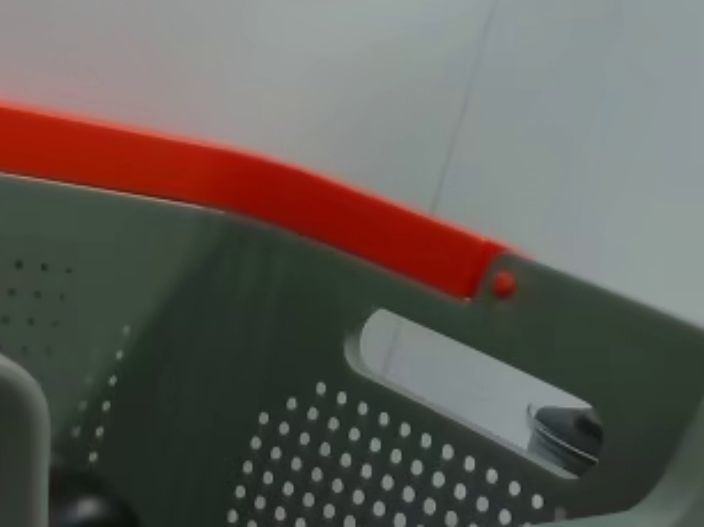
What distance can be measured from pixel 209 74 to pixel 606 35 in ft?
0.94

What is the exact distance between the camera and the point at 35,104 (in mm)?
487

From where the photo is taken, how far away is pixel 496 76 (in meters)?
0.69

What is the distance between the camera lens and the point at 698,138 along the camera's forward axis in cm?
87.4

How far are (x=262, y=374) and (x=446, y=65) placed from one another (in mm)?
197

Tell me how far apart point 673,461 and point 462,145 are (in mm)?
353

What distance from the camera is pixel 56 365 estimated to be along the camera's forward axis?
50.7cm

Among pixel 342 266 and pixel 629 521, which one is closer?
pixel 629 521

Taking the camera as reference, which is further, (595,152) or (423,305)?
(595,152)

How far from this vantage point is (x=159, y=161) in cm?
51.6

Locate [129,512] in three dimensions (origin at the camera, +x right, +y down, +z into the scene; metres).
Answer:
(-0.077, 0.086, 0.490)

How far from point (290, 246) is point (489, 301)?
0.288ft

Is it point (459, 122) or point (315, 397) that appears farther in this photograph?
point (459, 122)

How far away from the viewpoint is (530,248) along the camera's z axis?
76.1cm

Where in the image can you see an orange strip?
(51,143)

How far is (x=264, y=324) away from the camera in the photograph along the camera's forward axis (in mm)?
532

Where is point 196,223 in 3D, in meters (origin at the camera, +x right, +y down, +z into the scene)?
(-0.059, -0.015, 0.530)

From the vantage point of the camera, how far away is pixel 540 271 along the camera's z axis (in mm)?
471
